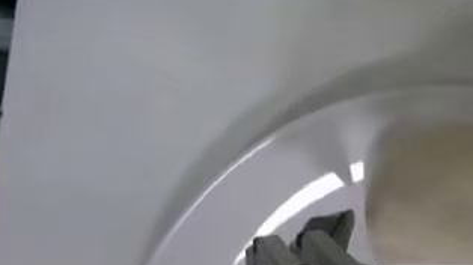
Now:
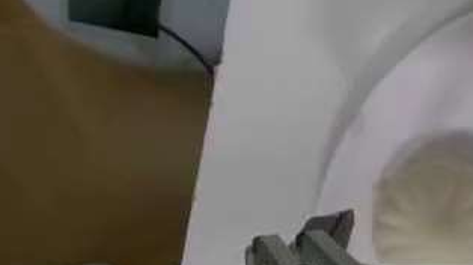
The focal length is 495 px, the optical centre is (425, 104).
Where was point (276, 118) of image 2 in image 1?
out of view
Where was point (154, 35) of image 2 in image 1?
hidden
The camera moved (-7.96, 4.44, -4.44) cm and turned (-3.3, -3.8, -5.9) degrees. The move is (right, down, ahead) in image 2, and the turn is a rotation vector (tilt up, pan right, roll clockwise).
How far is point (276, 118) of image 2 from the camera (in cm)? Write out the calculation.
Match in image 1: out of view, so can't triangulate
Estimated depth ≈ 30.7 cm
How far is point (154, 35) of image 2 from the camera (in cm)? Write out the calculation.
Match in image 1: hidden, so can't triangulate
Estimated depth ≈ 82.4 cm
